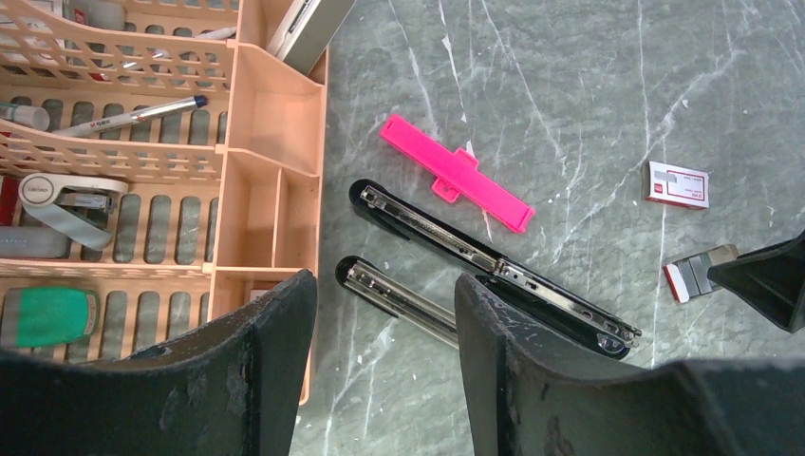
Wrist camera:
Determine whether the white box at (675, 185) is narrower than 0.9 inches. No
Longest visible extent of the white box at (675, 185)? (in inches) Around 3 inches
